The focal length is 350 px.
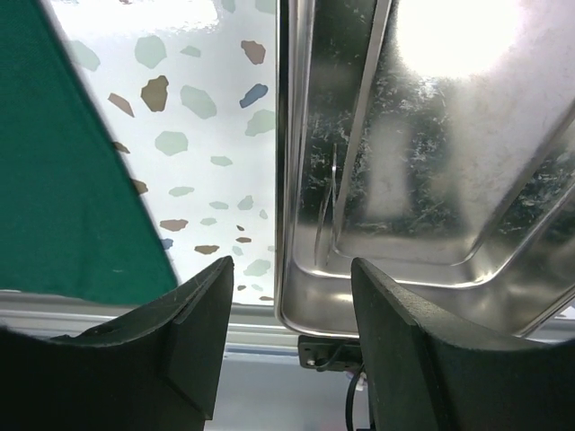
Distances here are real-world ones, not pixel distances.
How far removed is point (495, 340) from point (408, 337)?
1.30 inches

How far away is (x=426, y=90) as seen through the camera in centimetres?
15.1

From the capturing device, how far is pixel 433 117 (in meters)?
0.160

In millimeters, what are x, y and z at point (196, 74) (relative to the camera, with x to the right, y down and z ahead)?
(-43, -64, 154)

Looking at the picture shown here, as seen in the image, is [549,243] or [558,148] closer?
[558,148]

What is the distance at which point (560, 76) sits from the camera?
14.1 cm

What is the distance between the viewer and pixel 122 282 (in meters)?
0.288

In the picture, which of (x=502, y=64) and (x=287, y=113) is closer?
(x=287, y=113)

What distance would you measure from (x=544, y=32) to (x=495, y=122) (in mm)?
39

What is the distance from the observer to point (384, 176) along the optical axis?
0.189 meters

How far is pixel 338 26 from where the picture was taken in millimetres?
134

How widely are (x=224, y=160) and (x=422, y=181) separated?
0.352ft

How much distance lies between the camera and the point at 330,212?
21.3 centimetres

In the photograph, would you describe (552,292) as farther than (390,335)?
Yes

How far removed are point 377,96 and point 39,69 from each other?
0.152 metres

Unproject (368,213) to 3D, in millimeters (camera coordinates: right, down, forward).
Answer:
(44, -5, 211)

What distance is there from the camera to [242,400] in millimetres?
542

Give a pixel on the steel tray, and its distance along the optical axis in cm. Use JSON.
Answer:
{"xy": [431, 260], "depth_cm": 24.2}

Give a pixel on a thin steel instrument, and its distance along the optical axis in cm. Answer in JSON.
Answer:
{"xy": [334, 169], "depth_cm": 18.7}
